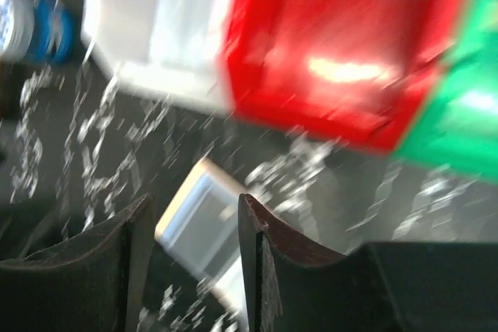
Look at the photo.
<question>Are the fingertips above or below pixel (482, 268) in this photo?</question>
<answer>Above.</answer>
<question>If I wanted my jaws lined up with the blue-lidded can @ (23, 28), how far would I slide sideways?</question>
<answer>Left by 0.18 metres.</answer>
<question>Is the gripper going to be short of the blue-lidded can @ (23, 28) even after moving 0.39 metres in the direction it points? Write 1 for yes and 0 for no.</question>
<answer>0</answer>
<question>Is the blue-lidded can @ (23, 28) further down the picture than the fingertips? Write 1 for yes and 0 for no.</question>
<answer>0.</answer>
